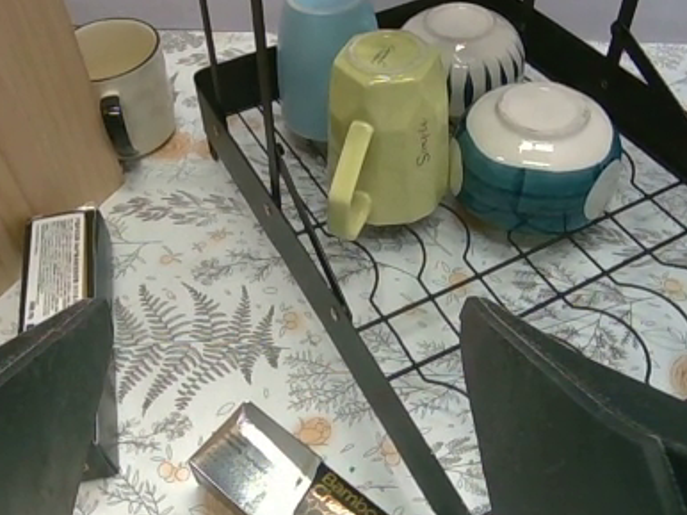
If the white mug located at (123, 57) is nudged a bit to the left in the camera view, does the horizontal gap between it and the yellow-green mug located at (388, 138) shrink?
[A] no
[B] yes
[A] no
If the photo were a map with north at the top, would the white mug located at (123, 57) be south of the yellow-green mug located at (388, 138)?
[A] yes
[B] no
[B] no
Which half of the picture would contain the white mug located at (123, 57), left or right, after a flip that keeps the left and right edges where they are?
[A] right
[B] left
[B] left
